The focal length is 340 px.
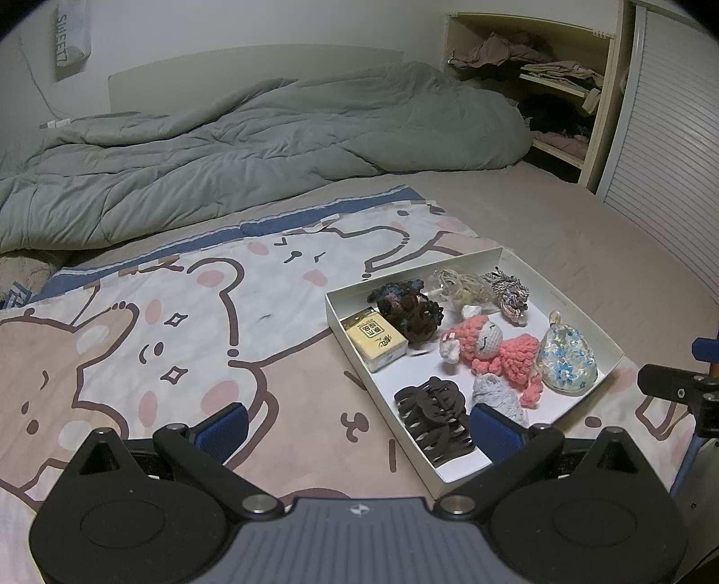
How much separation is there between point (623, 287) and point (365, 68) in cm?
104.5

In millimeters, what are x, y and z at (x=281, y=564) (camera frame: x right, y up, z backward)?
(-13, -38, -44)

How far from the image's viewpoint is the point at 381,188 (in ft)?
2.57

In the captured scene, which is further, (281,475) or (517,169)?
(517,169)

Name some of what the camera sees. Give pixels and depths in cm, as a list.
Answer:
- yellow packet [375,337]: 39.3 cm
- bear blanket [157,324]: 42.3 cm
- shallow white box [580,315]: 40.3 cm
- floral pouch [569,360]: 36.9 cm
- pink crochet doll [499,348]: 37.1 cm

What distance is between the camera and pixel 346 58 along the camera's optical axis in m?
0.99

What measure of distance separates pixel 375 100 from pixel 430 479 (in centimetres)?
111.5

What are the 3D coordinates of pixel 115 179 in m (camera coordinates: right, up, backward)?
(-0.558, 0.345, -0.564)

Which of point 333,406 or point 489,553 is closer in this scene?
point 489,553

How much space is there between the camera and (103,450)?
72mm

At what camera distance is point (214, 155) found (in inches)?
27.33

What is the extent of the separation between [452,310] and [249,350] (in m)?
0.27

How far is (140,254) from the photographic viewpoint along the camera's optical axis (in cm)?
56.7

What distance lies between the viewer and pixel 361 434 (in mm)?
333

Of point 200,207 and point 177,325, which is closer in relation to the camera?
point 177,325

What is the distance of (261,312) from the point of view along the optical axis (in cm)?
45.0

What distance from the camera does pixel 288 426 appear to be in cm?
33.1

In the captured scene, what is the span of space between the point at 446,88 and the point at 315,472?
1337 mm
